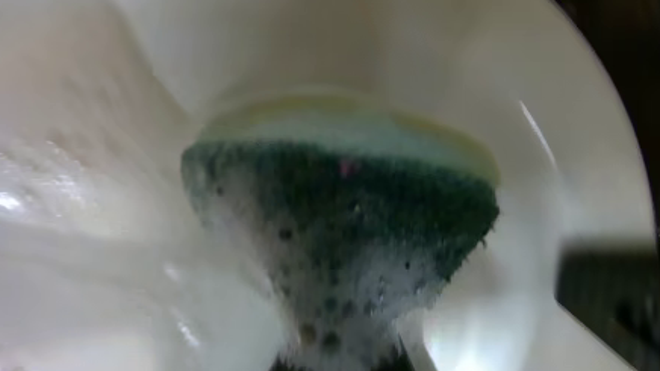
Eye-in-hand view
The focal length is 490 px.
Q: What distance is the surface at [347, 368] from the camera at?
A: 2.8in.
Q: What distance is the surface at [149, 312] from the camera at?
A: 4.1in.
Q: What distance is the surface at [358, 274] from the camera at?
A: 3.2in.
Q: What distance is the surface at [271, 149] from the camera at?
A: 3.4in.
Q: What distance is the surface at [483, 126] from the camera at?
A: 4.3in.
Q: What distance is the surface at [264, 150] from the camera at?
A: 3.4in.
